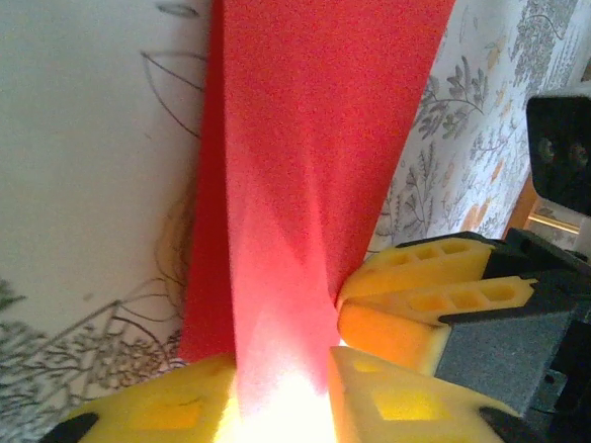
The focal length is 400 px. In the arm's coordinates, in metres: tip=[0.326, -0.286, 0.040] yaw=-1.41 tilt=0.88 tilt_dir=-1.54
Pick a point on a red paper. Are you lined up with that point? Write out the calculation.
Red paper: at (328, 60)
Spot straight below the gripper: (233, 330)
Gap right in the picture ~ 0.038 m
Gap up in the picture ~ 0.063 m
Picture right, in the arm's axes = (cos(yaw), sin(yaw)) = (cos(-1.41), sin(-1.41)) = (0.160, -0.987)
Picture up, in the arm's axes = (-sin(yaw), cos(yaw)) = (0.987, 0.160)
Move = gap right * picture right + gap up * picture up = 0.038 * (0.160, -0.987) + 0.063 * (0.987, 0.160) = (0.068, -0.027) m
Goal = tip + move = (0.326, -0.286) + (0.068, -0.027) = (0.394, -0.313) m
Distance to move = sqrt(0.068**2 + (-0.027)**2) = 0.073 m
Lined up (within 0.02 m)? 0.073 >= 0.02, so no
